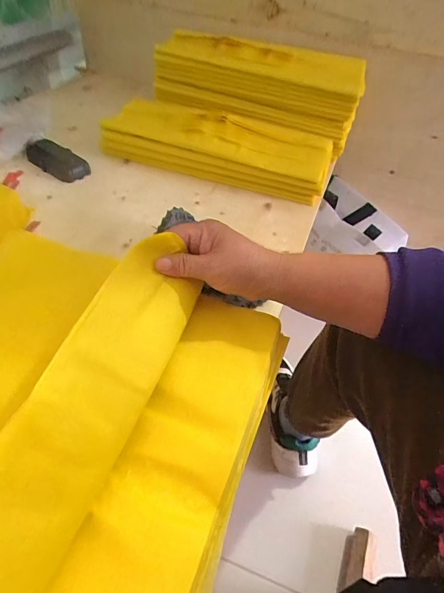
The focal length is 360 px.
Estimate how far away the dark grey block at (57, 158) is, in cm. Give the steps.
Endpoints: (26, 143), (86, 176)
Physical size: about 10.9 cm
Size in pixels = sqrt((86 - 26)^2 + (176 - 143)^2) = 68 px
Depth = focal length * physical size / size in pixels = 360 * 10.9 / 68 = 57.7 cm
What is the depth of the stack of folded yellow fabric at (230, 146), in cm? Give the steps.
Endpoints: (101, 121), (328, 178)
Physical size: about 40.2 cm
Size in pixels = sqrt((328 - 101)^2 + (178 - 121)^2) = 234 px
Depth = focal length * physical size / size in pixels = 360 * 40.2 / 234 = 61.8 cm
